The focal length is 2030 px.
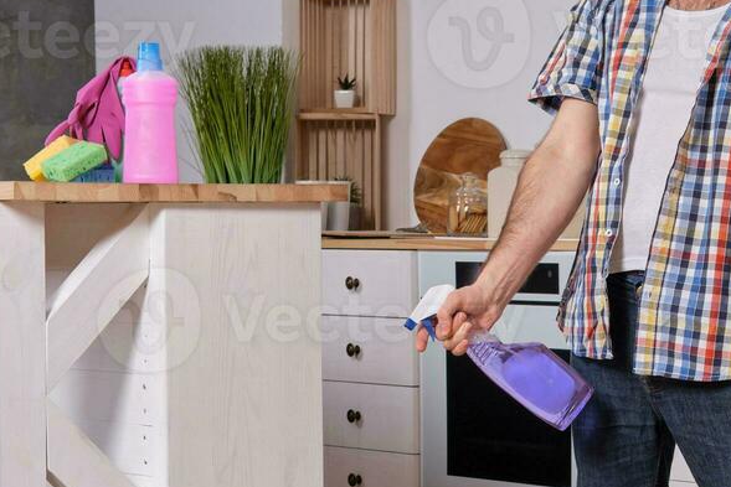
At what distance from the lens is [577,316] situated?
3.14 m

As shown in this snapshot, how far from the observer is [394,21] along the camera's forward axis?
18.0 feet

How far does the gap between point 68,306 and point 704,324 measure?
3.28 feet

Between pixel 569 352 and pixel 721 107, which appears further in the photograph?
pixel 569 352

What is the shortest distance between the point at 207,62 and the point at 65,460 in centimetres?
214

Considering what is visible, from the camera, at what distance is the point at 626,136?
315 cm

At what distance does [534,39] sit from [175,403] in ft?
6.88

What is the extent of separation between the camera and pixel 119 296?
10.8 ft

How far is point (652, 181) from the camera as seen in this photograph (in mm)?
3111

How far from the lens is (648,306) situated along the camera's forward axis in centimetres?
303

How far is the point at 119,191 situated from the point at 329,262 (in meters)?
1.62

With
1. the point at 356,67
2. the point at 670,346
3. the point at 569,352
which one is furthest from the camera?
the point at 356,67

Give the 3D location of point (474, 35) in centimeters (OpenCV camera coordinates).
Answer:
(28, -54, 528)

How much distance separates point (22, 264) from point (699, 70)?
1.08 metres

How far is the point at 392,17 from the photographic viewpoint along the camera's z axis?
5496 mm

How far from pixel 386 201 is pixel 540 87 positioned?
7.47ft

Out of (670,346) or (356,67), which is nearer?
(670,346)

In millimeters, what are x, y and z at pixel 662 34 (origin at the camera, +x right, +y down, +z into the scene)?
(461, -327, 3150)

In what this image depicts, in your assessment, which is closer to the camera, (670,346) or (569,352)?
(670,346)

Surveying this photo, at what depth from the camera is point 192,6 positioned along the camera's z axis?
582cm

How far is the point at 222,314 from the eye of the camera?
3366mm

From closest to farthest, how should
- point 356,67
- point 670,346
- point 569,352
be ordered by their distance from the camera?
1. point 670,346
2. point 569,352
3. point 356,67

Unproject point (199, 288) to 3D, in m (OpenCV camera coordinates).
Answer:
(-0.27, 0.07, 3.34)
